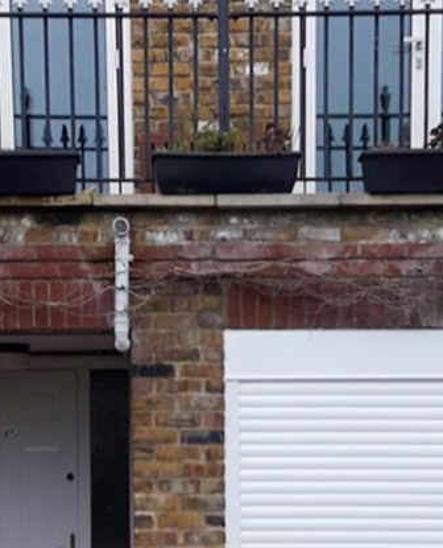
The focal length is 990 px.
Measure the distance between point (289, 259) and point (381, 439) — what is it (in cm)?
100

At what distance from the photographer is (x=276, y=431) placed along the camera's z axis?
4.86 m

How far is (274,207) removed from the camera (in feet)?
15.9

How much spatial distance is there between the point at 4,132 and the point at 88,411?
175cm

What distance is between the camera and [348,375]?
486cm

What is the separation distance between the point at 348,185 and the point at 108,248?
1.33 meters

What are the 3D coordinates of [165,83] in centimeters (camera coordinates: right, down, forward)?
(-33, -109, 579)

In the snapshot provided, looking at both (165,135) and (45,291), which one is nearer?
(45,291)

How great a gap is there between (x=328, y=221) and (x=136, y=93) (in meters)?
1.59

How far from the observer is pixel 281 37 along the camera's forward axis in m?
5.84

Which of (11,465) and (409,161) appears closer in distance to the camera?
(409,161)

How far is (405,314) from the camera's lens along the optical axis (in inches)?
192

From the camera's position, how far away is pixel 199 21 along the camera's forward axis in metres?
5.71

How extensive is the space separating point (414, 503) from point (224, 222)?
66.0 inches

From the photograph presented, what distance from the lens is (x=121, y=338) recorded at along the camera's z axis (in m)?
4.68

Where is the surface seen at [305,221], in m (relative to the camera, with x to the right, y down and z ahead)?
(0.41, -0.25, 4.87)

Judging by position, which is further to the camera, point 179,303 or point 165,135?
point 165,135

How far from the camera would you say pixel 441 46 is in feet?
19.2

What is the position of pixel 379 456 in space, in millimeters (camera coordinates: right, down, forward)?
(779, 902, 4876)

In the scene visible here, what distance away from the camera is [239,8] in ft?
19.0

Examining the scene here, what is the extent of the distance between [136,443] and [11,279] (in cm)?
100
